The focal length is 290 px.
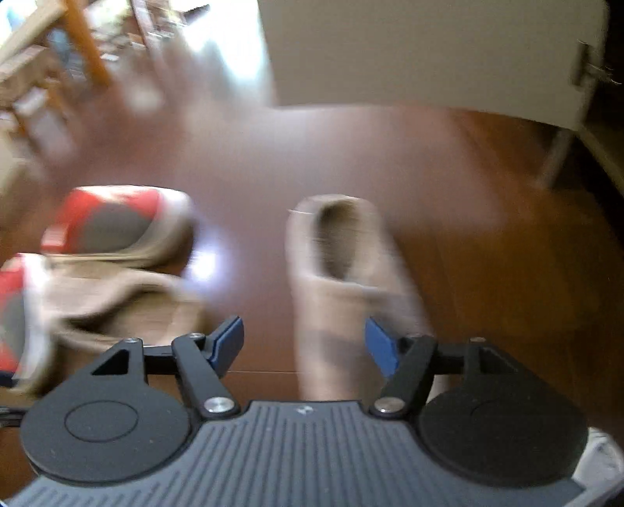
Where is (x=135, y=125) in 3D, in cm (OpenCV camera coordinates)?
(-44.5, -33.6, 59.4)

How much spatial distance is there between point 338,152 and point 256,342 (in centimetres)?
27.6

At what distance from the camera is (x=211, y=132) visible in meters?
0.482

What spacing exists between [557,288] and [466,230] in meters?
0.129

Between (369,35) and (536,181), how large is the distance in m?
0.316

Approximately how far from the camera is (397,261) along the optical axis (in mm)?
279

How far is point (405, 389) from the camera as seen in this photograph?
0.063 m

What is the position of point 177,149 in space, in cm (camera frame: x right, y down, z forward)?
(-24.3, -19.7, 47.1)

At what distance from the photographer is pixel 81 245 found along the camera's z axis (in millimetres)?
264

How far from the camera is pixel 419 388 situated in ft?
0.212

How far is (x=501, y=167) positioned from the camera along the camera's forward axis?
339mm

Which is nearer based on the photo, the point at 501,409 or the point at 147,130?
the point at 501,409

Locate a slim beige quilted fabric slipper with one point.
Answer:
[335, 273]

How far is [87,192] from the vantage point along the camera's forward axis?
27.4 centimetres

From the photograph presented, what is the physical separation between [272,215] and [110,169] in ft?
1.393

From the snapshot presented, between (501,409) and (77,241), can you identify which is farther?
(77,241)

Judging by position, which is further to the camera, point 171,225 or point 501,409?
point 171,225

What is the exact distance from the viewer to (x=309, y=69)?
22.5cm
